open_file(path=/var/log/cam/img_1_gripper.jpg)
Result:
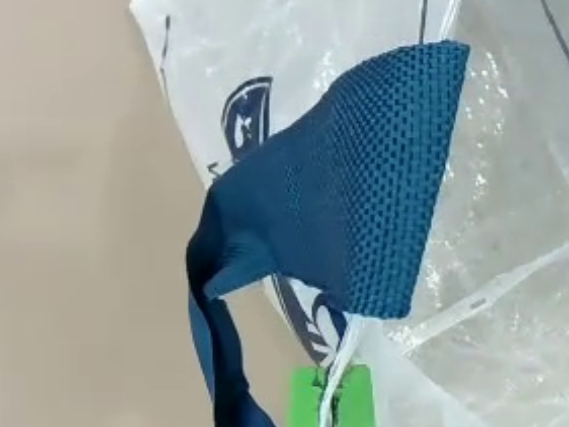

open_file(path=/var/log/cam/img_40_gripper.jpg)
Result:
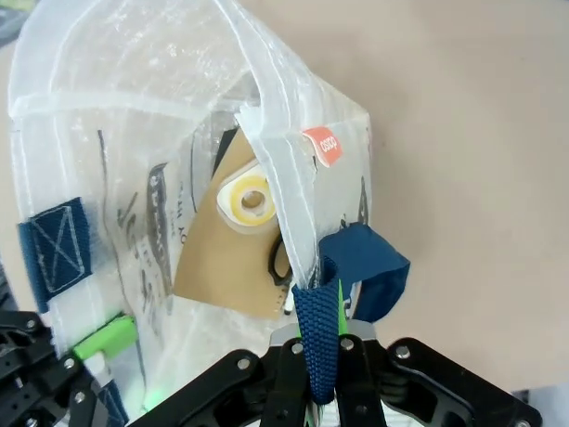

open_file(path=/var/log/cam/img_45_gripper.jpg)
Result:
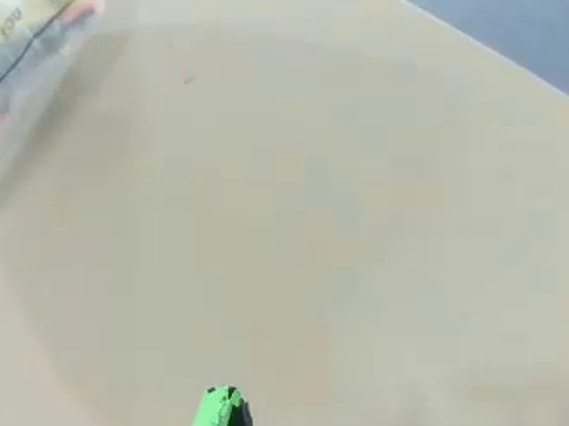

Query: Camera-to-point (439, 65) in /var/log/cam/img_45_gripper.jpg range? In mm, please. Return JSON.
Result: {"value_mm": 557}
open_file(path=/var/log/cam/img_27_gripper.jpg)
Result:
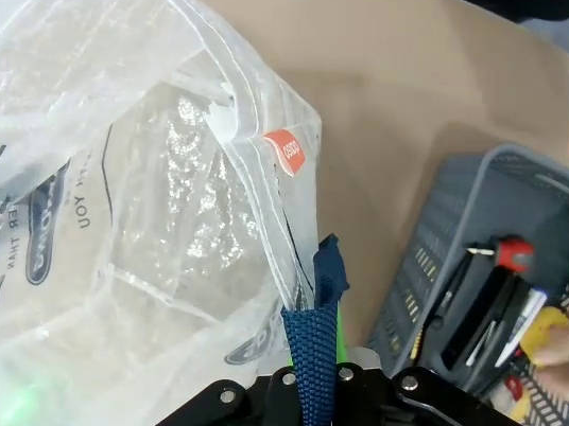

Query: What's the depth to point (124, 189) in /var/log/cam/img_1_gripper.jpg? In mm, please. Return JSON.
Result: {"value_mm": 369}
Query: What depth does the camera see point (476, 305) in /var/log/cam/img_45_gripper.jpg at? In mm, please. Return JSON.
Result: {"value_mm": 471}
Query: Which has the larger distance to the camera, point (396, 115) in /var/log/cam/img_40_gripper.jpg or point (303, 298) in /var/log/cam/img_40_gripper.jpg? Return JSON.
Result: {"value": "point (396, 115) in /var/log/cam/img_40_gripper.jpg"}
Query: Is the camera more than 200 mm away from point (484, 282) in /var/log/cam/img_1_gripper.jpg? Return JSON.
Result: {"value": true}
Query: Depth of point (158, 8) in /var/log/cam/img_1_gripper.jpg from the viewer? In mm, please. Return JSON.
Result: {"value_mm": 344}
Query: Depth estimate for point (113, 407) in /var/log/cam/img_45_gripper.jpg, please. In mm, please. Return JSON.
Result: {"value_mm": 525}
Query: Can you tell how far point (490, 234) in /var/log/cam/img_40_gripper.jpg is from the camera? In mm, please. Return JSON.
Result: {"value_mm": 362}
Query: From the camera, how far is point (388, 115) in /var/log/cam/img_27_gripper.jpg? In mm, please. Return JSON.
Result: {"value_mm": 356}
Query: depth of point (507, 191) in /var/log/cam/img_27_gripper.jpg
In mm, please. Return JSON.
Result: {"value_mm": 353}
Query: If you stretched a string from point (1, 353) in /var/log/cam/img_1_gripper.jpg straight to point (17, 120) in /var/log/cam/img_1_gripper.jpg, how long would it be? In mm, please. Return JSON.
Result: {"value_mm": 120}
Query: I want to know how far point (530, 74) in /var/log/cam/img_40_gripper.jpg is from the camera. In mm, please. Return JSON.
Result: {"value_mm": 293}
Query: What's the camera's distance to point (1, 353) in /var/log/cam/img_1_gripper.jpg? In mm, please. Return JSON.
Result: {"value_mm": 363}
